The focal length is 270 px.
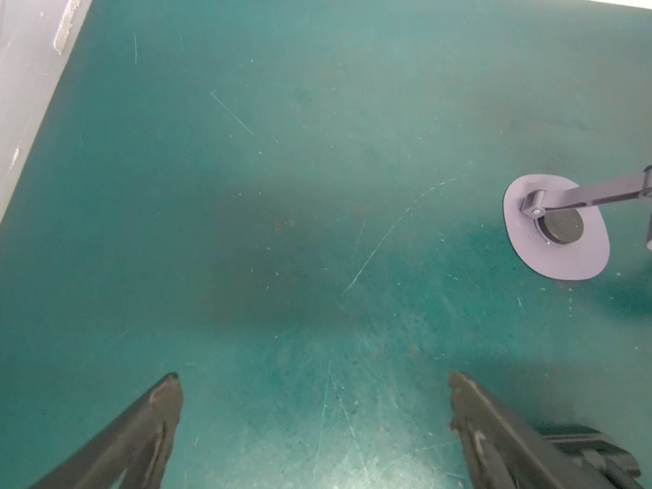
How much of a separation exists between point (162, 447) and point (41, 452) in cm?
14.0

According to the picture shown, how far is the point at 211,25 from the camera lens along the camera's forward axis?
0.242 meters

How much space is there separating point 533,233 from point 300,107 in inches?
8.22

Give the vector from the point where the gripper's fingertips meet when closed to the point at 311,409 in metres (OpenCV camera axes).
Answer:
(-0.005, 0.048, 0.079)

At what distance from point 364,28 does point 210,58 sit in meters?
0.146

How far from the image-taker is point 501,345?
19.7 centimetres

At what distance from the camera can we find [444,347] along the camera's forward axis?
192mm

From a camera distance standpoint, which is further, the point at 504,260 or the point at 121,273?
the point at 504,260

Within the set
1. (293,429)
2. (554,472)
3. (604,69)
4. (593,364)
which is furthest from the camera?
(604,69)

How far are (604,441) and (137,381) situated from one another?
287 millimetres

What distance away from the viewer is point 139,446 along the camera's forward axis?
0.246 feet

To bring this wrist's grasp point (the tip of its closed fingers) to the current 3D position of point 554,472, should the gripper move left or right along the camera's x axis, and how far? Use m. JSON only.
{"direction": "right", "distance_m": 0.056}

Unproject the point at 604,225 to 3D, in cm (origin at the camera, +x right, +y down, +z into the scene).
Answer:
(22.4, -1.5, 22.9)

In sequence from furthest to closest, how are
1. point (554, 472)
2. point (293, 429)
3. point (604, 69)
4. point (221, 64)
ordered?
point (604, 69) > point (221, 64) > point (293, 429) > point (554, 472)

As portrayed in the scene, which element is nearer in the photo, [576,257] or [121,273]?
[121,273]

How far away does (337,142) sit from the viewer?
224 mm

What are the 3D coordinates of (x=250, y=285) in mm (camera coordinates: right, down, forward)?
(-53, 26, 189)

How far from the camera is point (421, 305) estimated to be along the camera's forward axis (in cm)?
19.8

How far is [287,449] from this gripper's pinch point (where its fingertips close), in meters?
0.100

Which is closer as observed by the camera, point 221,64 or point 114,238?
point 114,238

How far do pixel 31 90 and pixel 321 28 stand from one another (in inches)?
10.16

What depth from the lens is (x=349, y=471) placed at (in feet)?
0.552

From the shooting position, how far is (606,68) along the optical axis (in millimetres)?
277

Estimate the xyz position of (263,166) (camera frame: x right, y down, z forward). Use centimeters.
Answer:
(-5.0, -5.8, 21.2)

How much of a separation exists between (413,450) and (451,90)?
267 mm

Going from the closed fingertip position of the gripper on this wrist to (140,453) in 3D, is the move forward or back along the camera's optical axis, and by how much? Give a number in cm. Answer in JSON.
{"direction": "back", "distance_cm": 1.8}

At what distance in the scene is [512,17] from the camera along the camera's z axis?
0.927 ft
